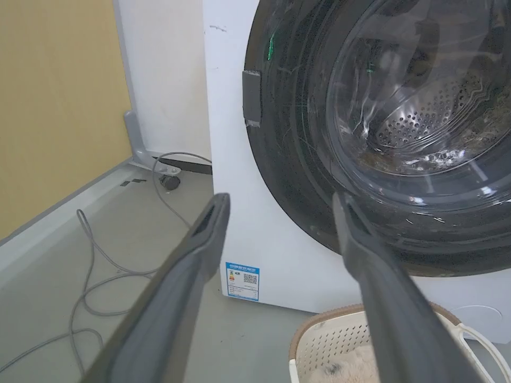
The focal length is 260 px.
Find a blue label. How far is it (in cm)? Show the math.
Position in the image: (242, 280)
Edge pixels: (226, 279), (258, 284)
Size in the image = sqrt((258 - 226)**2 + (284 - 279)**2) = 32 px
Physical size ~ 6.8 cm
Depth = focal length * physical size / size in the image = 260 * 6.8 / 32 = 55.2 cm
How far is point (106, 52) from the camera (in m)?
0.773
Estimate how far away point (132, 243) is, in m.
0.729
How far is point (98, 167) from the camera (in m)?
0.843
